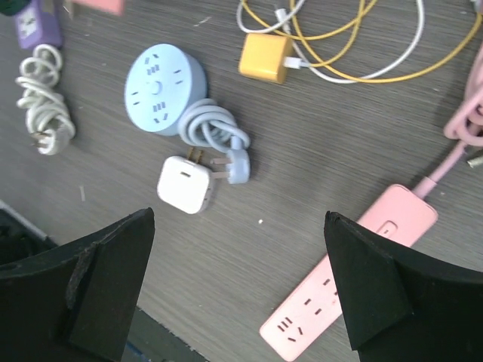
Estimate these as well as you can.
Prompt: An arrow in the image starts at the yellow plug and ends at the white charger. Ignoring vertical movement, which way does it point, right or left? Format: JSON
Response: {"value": "left"}

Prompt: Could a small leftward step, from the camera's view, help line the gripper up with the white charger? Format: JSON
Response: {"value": "yes"}

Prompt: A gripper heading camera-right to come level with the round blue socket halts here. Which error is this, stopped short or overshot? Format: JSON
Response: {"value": "overshot"}

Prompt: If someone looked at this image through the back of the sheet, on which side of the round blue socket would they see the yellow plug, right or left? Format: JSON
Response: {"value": "left"}

